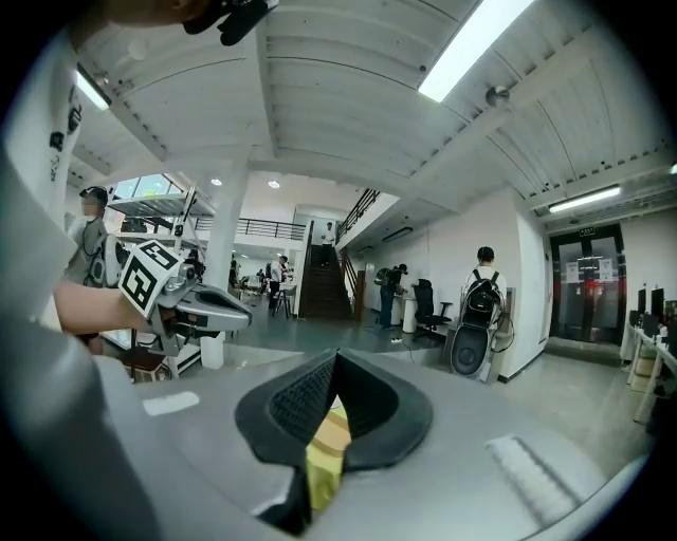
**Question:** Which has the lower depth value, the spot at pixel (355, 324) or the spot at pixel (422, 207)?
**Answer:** the spot at pixel (422, 207)

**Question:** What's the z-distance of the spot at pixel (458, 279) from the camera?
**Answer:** about 8.0 feet

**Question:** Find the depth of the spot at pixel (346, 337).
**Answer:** about 8.3 feet

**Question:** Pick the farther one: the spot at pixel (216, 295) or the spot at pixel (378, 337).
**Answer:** the spot at pixel (378, 337)

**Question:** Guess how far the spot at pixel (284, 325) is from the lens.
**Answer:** about 9.0 feet

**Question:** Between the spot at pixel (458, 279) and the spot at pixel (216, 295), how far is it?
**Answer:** about 10.4 feet

